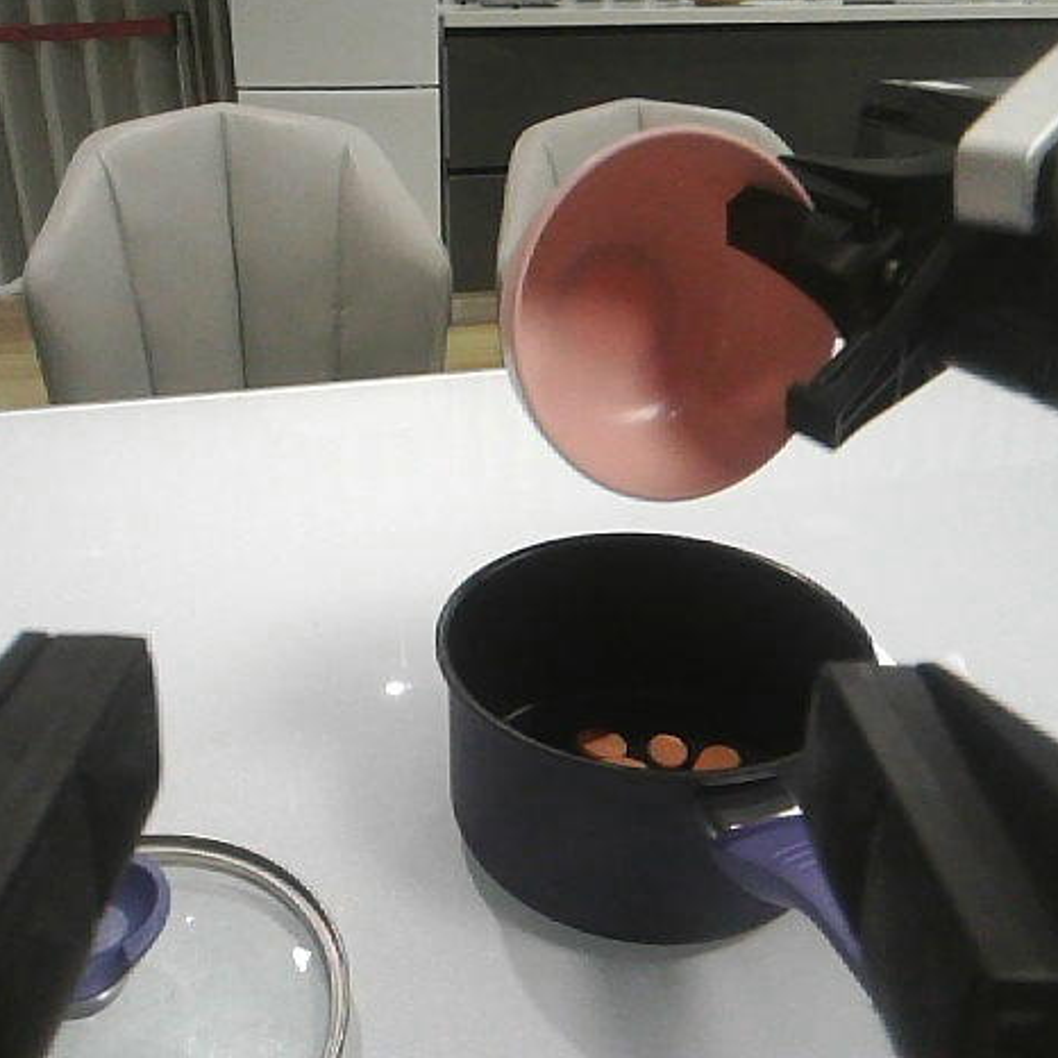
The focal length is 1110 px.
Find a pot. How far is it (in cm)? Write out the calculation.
Pixel: (630, 636)
Endpoints: (639, 941), (660, 537)
Size in pixels = √((660 − 639)² + (941 − 537)²) = 405 px
Physical size ≈ 17.3 cm
Distance from the camera = focal length × physical size / size in pixels = 1110 × 17.3 / 405 = 47.4 cm
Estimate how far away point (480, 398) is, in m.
0.92
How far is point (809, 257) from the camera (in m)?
0.38
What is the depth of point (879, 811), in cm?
8.9
